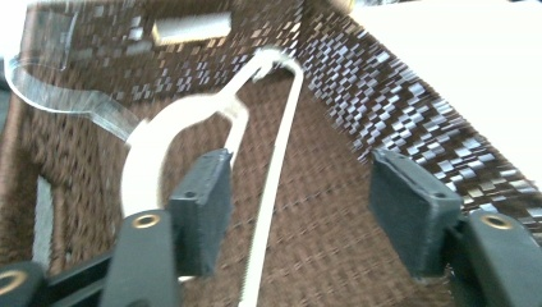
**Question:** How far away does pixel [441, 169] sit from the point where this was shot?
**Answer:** Around 20.7 centimetres.

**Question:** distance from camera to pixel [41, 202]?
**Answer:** Depth: 16.3 centimetres.

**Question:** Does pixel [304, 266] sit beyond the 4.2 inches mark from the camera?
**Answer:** yes

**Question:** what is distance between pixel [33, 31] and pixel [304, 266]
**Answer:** It comes to 27.8 centimetres.

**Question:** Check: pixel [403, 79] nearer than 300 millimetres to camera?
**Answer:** yes

